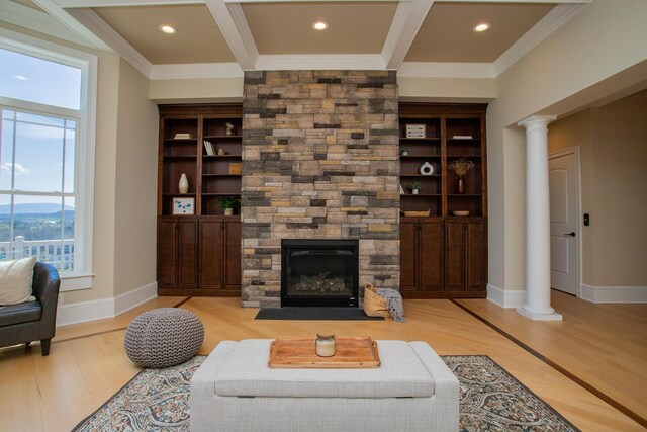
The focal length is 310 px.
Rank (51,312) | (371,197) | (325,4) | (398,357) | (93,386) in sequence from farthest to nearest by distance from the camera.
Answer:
(371,197), (325,4), (51,312), (93,386), (398,357)

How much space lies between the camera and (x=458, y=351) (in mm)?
2658

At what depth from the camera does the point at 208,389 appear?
1.43 metres

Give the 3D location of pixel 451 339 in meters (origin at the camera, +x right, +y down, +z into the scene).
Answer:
(1.21, 1.17, 2.93)

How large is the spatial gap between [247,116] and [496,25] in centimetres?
304

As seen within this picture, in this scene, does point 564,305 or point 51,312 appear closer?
point 51,312

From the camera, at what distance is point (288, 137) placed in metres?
3.98

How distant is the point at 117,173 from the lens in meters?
3.64

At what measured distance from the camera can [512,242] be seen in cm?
407

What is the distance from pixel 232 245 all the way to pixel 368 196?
2.08 m

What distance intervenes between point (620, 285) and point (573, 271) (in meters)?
0.51

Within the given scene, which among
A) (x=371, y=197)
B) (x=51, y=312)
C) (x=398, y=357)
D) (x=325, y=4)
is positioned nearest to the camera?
(x=398, y=357)

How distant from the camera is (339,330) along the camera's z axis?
3.18 metres

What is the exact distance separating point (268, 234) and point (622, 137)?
510 centimetres

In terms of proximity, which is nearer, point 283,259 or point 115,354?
point 115,354

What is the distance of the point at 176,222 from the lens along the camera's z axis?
452 centimetres

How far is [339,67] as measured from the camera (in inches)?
156

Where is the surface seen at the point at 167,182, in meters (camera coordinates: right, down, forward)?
(-2.42, -0.52, 4.79)

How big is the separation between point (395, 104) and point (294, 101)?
51.7 inches

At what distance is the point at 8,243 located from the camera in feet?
9.96

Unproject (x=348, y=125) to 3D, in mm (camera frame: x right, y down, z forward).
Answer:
(319, -1160, 3986)

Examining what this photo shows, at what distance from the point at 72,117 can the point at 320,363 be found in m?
3.79

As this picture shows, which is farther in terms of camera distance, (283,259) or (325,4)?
(283,259)
